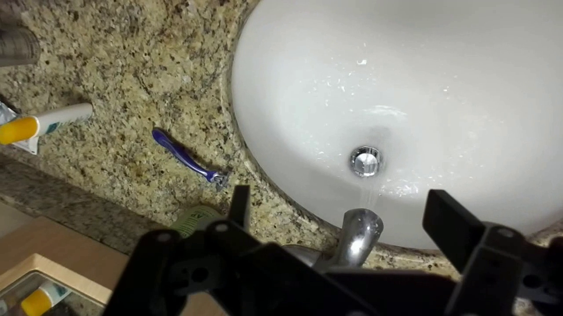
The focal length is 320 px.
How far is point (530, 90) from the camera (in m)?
0.316
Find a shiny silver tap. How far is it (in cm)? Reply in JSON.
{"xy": [362, 223], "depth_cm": 33.7}
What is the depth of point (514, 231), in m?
0.118
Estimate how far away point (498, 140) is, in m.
0.343
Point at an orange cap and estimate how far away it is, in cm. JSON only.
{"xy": [18, 131], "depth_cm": 38.7}
